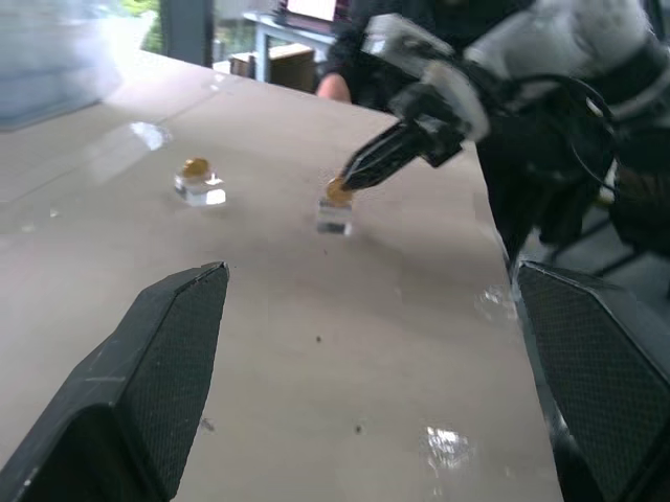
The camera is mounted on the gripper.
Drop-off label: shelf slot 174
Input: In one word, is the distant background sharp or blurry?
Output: Blurry
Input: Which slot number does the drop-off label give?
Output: Slot 174
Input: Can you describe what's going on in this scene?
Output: A pale tabletop holds two small clear blocks, each with a small gold-coloured piece on top. A robotic arm reaches in from the upper right with its dark gripper at one of the pieces, while two dark textured gripper fingers frame the bottom of the view. A translucent bin sits at the upper left, and part of a person's hand can be seen at the far edge of the table.
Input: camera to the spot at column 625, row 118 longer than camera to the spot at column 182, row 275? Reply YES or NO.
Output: YES
